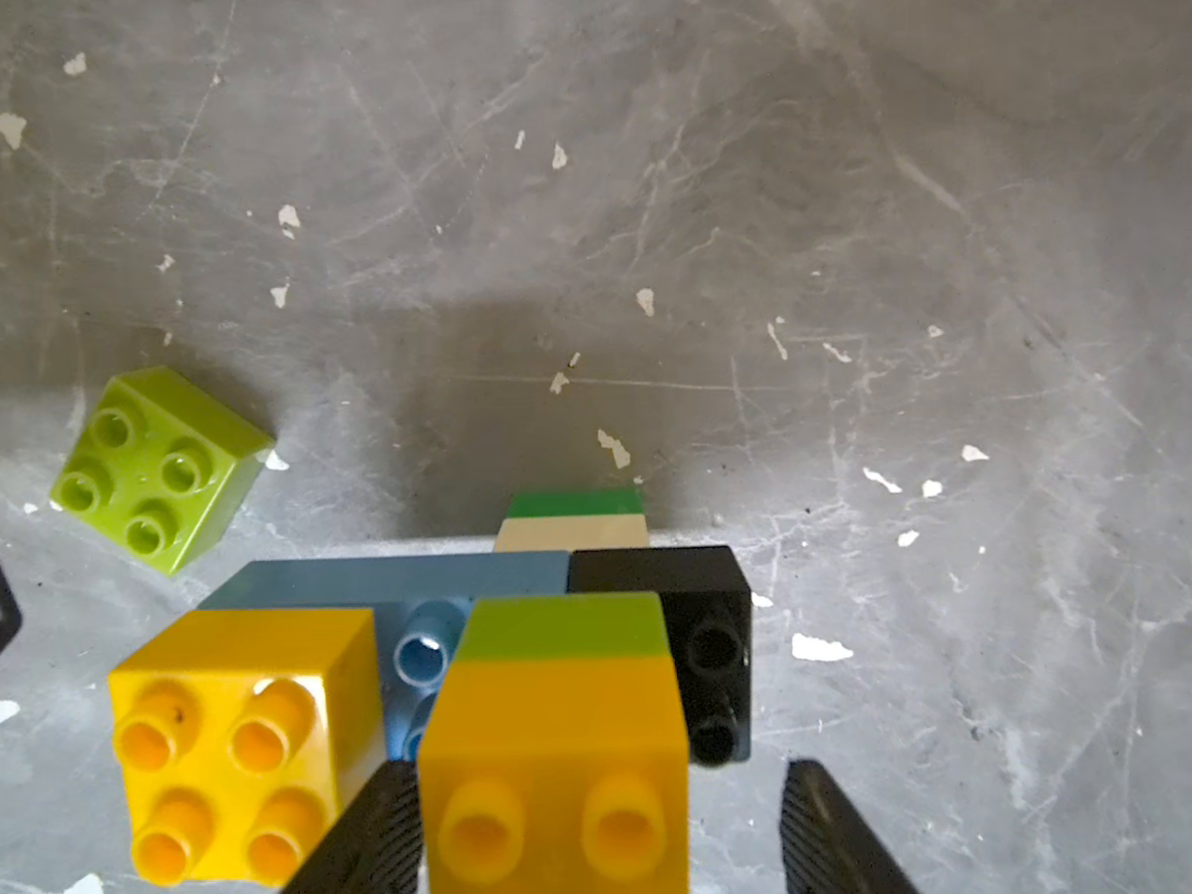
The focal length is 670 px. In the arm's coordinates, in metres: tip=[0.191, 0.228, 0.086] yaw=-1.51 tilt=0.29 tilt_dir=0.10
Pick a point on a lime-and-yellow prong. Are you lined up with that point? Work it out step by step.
Lime-and-yellow prong: pixel (559, 747)
Going straight down, the gripper lands at: (595, 794)
Gap right in the picture ~ -0.004 m
Gap up in the picture ~ 0.016 m
Picture right, in the arm's axes = (cos(yaw), sin(yaw)) = (cos(-1.51), sin(-1.51)) = (0.061, -0.998)
Picture up, in the arm's axes = (-sin(yaw), cos(yaw)) = (0.998, 0.061)
Move = gap right * picture right + gap up * picture up = -0.004 * (0.061, -0.998) + 0.016 * (0.998, 0.061) = (0.016, 0.005) m
New position = tip + move = (0.191, 0.228) + (0.016, 0.005) = (0.207, 0.233) m
Distance to move = sqrt(0.016**2 + 0.005**2) = 0.017 m
Lined up (within 0.02 m)? 0.017 < 0.02, so yes
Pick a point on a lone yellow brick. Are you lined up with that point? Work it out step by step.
Lone yellow brick: pixel (240, 735)
Going straight down, the gripper lands at: (595, 794)
Gap right in the picture ~ -0.050 m
Gap up in the picture ~ 0.008 m
Picture right, in the arm's axes = (cos(yaw), sin(yaw)) = (cos(-1.51), sin(-1.51)) = (0.061, -0.998)
Picture up, in the arm's axes = (-sin(yaw), cos(yaw)) = (0.998, 0.061)
Move = gap right * picture right + gap up * picture up = -0.050 * (0.061, -0.998) + 0.008 * (0.998, 0.061) = (0.005, 0.050) m
New position = tip + move = (0.191, 0.228) + (0.005, 0.050) = (0.196, 0.278) m
Distance to move = sqrt(0.005**2 + 0.050**2) = 0.050 m
Lined up (within 0.02 m)? 0.050 >= 0.02, so no
